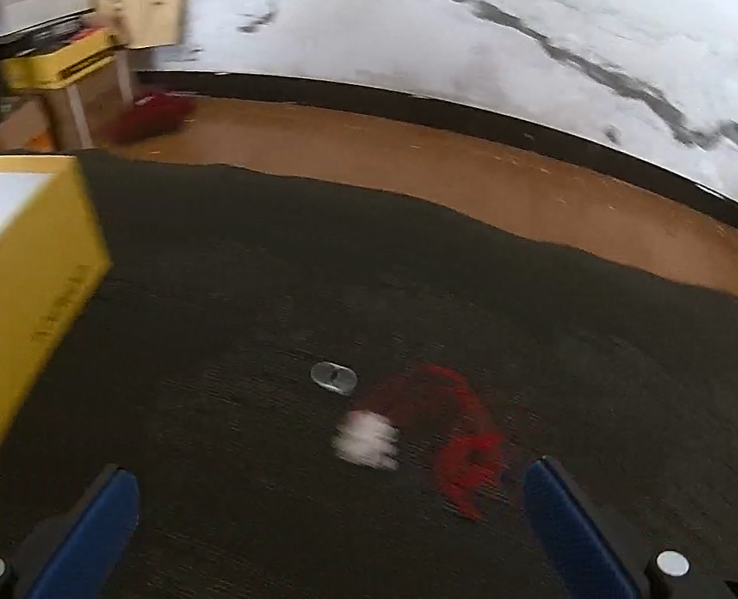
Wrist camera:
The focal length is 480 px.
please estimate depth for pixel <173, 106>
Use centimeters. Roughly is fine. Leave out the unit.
137

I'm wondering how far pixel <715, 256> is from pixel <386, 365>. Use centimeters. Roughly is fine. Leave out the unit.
151

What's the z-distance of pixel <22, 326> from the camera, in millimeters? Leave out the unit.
258

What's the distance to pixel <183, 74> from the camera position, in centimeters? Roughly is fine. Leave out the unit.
153

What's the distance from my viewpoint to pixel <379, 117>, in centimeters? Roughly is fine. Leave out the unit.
154

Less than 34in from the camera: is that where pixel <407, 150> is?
No.

